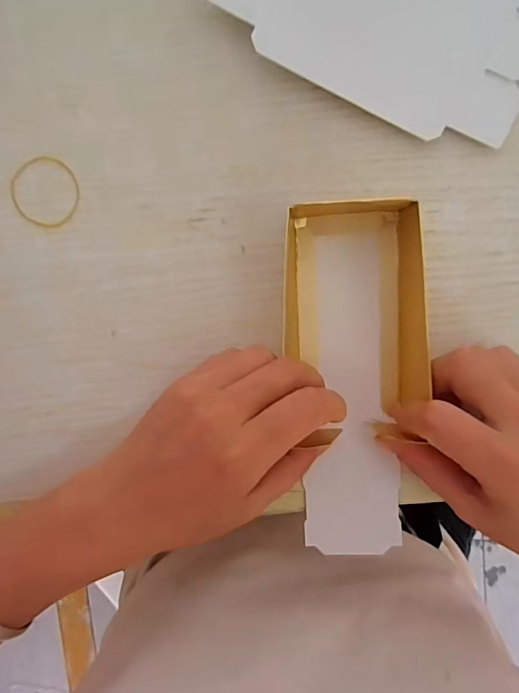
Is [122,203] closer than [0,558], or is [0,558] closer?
[0,558]

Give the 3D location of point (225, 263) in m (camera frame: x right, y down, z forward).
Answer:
(-0.018, -0.043, 0.239)

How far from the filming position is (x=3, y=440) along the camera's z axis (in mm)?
251

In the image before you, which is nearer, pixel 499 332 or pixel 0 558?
pixel 0 558

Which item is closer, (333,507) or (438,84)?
(438,84)

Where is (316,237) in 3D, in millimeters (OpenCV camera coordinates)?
(29, -56, 235)

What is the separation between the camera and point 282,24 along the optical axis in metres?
0.21

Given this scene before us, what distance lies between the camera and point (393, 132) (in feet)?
0.74

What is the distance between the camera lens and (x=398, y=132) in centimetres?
22.5

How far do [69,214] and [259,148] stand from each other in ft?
0.34

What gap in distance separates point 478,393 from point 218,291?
0.437 feet

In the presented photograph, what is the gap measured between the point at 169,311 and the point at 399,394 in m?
0.13

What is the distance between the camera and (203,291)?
24.0cm

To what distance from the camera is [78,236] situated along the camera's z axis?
23.9 cm

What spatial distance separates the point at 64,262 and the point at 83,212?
0.03 m

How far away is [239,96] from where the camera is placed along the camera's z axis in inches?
8.88

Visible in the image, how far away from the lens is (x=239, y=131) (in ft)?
0.76

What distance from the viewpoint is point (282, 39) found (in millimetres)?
215

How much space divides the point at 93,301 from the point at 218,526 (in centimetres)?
13.3

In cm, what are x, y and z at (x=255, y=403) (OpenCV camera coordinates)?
(-0.2, 2.4, 19.1)
